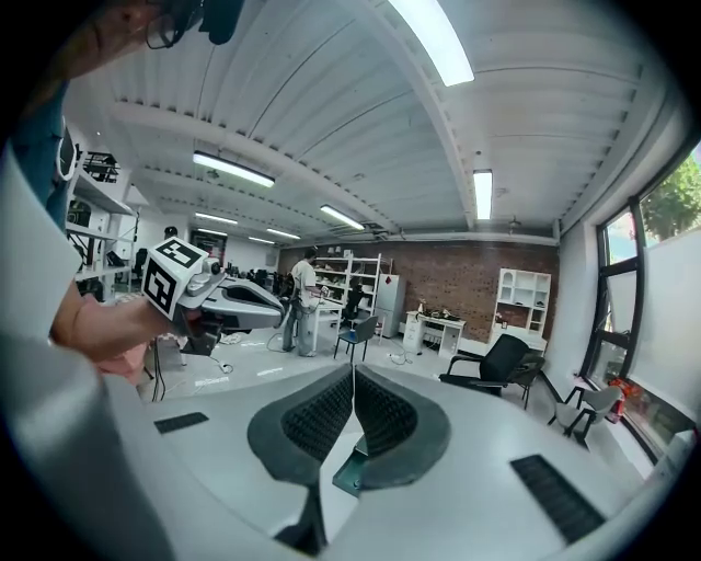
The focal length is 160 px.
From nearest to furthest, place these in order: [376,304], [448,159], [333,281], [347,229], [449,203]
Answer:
[448,159] → [449,203] → [376,304] → [347,229] → [333,281]

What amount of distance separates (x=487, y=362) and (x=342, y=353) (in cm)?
234.1

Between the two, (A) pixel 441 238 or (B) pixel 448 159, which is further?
(A) pixel 441 238

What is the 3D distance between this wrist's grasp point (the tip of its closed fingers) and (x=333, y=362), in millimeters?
2812

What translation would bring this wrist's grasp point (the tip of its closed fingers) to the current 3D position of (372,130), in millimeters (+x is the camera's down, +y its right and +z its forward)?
(-1865, 253, 1450)

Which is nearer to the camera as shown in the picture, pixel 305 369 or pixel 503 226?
pixel 305 369

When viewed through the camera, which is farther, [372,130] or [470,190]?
[470,190]

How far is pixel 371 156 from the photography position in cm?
202.5

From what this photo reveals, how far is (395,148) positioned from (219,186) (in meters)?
3.96

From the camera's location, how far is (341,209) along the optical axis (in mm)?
4145

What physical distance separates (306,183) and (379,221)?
2.18 metres

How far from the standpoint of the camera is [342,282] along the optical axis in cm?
564.1

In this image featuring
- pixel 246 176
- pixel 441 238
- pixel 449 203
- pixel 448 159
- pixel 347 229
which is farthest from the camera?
pixel 347 229

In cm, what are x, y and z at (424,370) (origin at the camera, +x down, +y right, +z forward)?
(154.7, 127.3, 260.2)

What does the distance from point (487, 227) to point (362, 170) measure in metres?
3.17

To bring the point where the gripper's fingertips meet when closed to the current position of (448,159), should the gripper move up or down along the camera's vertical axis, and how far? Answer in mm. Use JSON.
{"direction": "up", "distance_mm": 1504}

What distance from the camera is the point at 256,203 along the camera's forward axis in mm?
4017

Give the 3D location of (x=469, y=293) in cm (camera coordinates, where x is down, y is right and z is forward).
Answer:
(23.4, 279.7, 349.1)

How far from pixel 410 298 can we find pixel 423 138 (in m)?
3.79

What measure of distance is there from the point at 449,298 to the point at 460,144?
3346mm

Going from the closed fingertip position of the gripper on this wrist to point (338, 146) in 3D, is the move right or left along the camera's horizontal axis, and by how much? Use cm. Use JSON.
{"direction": "left", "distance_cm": 17.5}

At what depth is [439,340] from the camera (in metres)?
3.80

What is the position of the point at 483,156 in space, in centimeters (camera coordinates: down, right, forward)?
(-160.7, 165.7, 145.6)

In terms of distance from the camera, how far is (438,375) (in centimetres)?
245.7

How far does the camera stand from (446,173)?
2026mm

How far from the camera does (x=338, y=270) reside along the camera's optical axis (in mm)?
5958

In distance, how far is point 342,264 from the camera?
593.5 cm
